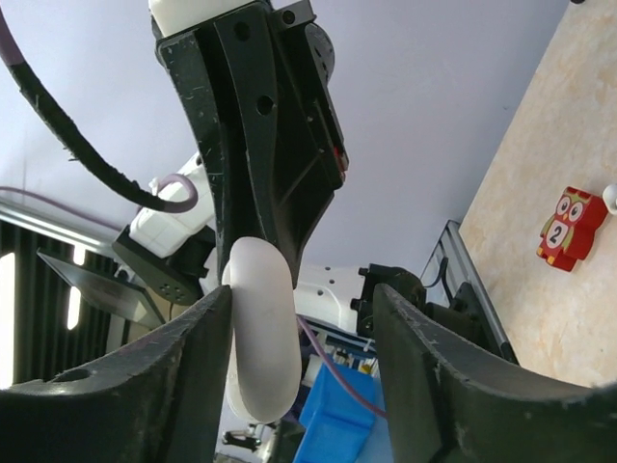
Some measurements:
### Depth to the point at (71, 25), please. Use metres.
0.727 meters.

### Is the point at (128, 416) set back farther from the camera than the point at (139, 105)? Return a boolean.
False

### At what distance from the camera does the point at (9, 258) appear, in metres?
2.689 meters.

